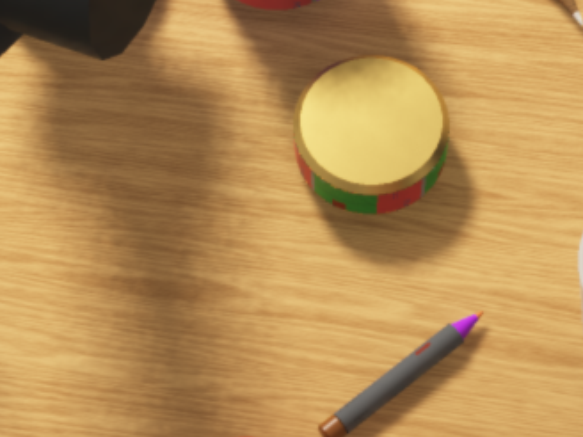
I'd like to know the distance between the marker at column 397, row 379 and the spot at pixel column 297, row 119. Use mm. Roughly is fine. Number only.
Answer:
151
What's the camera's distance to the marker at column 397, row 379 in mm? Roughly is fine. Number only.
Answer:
889
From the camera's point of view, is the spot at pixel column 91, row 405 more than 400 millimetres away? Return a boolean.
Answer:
True
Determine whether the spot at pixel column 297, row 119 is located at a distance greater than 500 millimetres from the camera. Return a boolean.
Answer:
True
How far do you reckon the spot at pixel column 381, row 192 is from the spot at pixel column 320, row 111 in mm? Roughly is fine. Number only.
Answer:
57
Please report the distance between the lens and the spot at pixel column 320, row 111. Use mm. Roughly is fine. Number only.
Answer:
927
